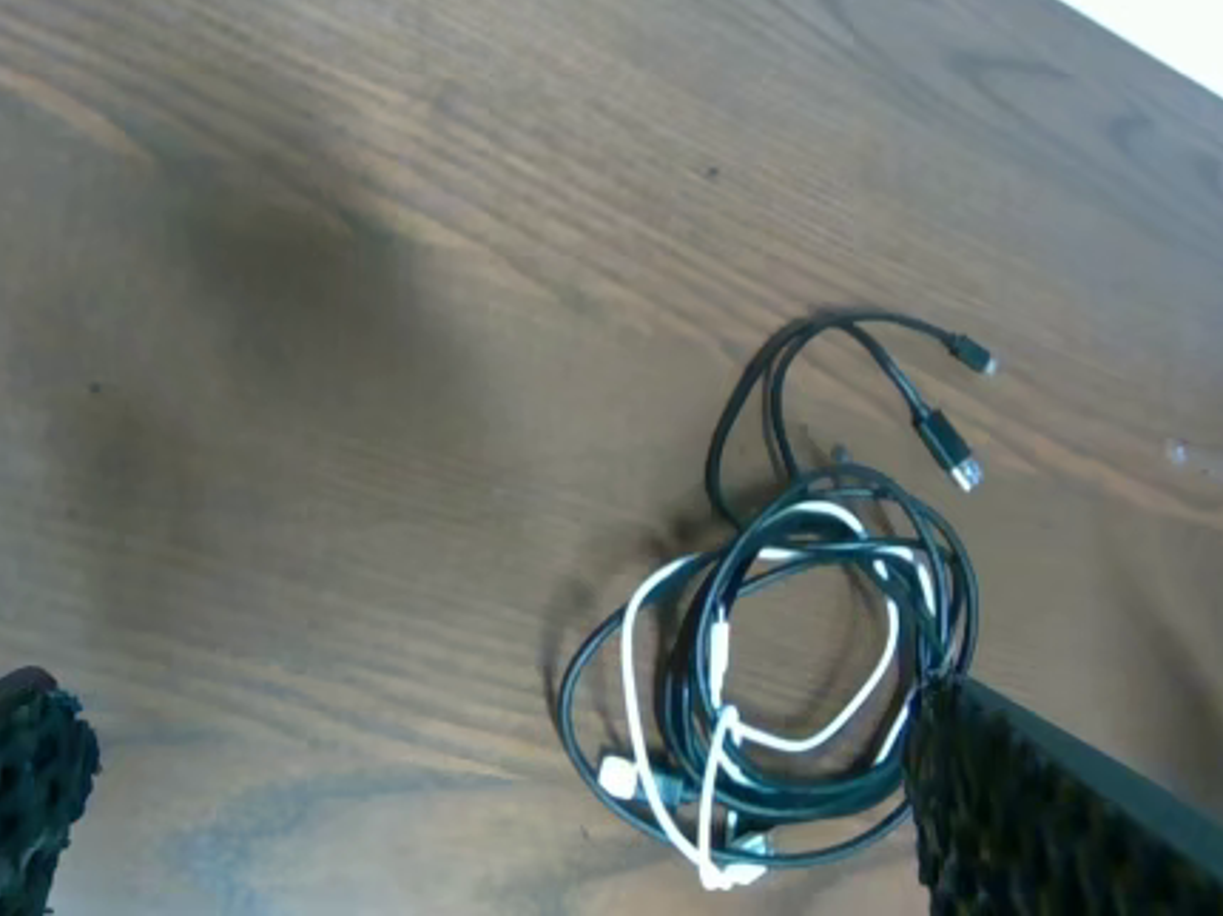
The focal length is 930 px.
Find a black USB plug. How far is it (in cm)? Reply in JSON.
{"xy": [934, 428], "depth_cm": 43.8}
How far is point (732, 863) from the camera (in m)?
0.325
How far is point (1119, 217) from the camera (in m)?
0.564
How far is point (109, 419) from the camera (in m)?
0.297
